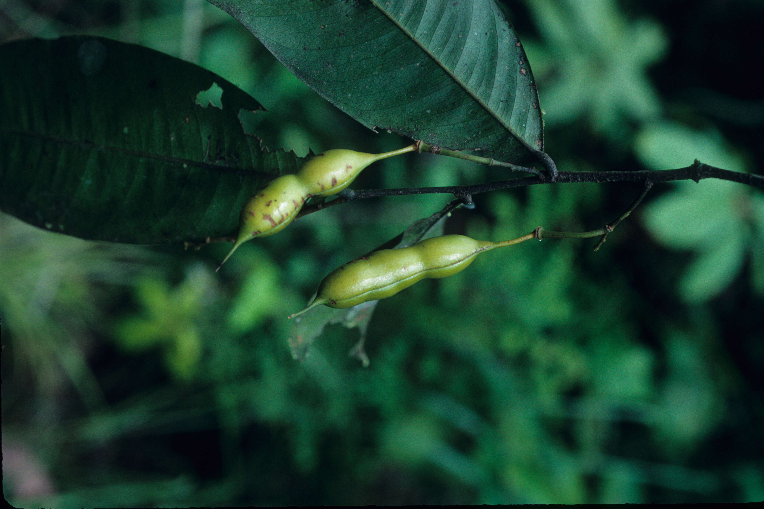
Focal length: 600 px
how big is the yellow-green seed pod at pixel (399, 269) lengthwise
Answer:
approximately 0.050 m
